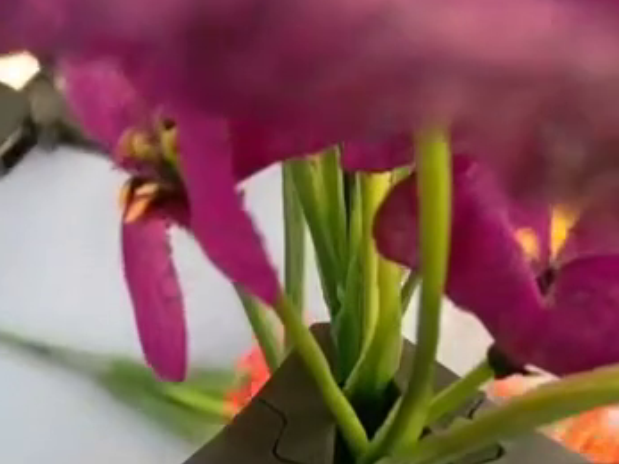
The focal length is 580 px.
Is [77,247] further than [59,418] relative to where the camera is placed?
Yes

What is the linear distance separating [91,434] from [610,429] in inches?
14.13

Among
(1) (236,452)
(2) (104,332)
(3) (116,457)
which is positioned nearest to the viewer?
(1) (236,452)

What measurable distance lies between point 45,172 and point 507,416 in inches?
24.55

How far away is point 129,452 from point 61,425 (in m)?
0.06

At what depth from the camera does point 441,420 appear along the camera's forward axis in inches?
2.75

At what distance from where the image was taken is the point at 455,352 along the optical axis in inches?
17.60

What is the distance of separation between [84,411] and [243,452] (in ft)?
1.38

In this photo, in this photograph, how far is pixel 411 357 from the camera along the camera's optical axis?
0.09 meters

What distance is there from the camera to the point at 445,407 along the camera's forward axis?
0.07 m

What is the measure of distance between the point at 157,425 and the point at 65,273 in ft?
0.58

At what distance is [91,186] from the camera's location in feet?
1.93

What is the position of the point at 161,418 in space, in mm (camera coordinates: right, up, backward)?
(-108, -137, -418)

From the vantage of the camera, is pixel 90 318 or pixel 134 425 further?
pixel 90 318

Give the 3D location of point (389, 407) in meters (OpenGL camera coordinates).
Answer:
(0.012, -0.026, -0.083)

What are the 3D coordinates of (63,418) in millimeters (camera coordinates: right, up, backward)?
(-186, -141, -429)

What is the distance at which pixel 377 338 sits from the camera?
0.303 feet

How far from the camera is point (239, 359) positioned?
1.486 ft

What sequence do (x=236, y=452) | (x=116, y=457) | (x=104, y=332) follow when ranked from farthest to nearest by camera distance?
(x=104, y=332)
(x=116, y=457)
(x=236, y=452)

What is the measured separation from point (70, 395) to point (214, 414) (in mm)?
126

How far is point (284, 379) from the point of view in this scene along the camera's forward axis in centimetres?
8.0

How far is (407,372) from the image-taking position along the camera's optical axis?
3.30 inches
